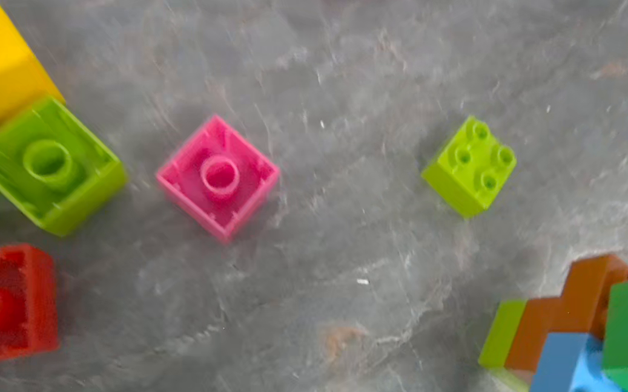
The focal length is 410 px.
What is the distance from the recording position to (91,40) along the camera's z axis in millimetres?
185

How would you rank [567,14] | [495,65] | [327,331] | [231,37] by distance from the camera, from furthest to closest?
[567,14] → [495,65] → [231,37] → [327,331]

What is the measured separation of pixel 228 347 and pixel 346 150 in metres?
0.097

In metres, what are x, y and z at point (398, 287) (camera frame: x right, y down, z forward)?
(0.039, 0.040, 0.182)

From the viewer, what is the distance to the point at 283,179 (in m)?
0.185

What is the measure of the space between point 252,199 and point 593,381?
5.25 inches

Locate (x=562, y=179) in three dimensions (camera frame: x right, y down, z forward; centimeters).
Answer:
(14.1, -0.8, 21.8)

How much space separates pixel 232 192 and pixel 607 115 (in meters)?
0.231

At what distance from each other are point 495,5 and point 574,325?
0.601ft

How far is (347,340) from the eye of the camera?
6.74 inches

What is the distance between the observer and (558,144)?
22.3 centimetres

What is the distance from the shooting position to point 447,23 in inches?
9.02

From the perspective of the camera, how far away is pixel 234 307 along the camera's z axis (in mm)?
166

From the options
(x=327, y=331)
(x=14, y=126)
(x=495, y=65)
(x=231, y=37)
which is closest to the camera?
(x=14, y=126)

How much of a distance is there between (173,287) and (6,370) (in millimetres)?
57

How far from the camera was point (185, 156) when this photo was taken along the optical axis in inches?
6.14

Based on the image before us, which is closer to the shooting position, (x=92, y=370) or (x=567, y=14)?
(x=92, y=370)

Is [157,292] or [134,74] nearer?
[157,292]

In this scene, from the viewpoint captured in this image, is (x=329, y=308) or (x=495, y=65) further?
(x=495, y=65)

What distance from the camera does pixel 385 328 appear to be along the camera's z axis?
0.577 feet

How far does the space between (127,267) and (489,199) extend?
0.156m

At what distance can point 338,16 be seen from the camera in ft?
0.705

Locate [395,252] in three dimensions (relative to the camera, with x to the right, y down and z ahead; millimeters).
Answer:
(38, 25, 186)
